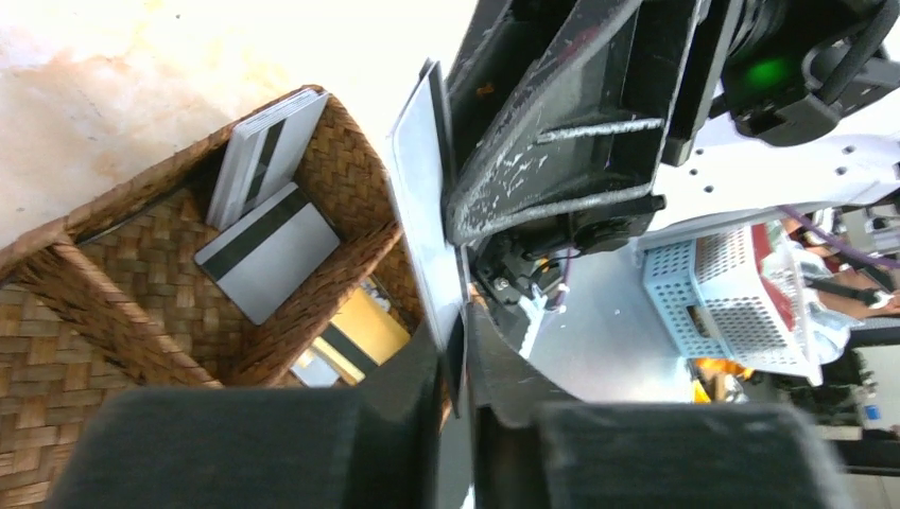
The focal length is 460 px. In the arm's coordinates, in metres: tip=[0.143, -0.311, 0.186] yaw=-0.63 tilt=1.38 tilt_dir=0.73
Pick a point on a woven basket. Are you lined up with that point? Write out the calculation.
Woven basket: at (120, 320)
Going straight down, the gripper lands at: (306, 353)
Error right in the picture ~ -0.070 m
Error up in the picture ~ 0.003 m
Picture right, in the arm's axes = (cos(yaw), sin(yaw)) = (cos(-0.63), sin(-0.63)) = (0.808, -0.589)
Picture up, in the arm's axes = (-sin(yaw), cos(yaw)) = (0.589, 0.808)
Move = error right * picture right + error up * picture up = -0.070 * (0.808, -0.589) + 0.003 * (0.589, 0.808) = (-0.055, 0.044) m
Goal = tip + move = (0.143, -0.311) + (-0.055, 0.044) = (0.088, -0.267) m
Distance to move = sqrt((-0.055)**2 + 0.044**2) = 0.070 m
Lined up (within 0.02 m)? 0.070 >= 0.02, so no
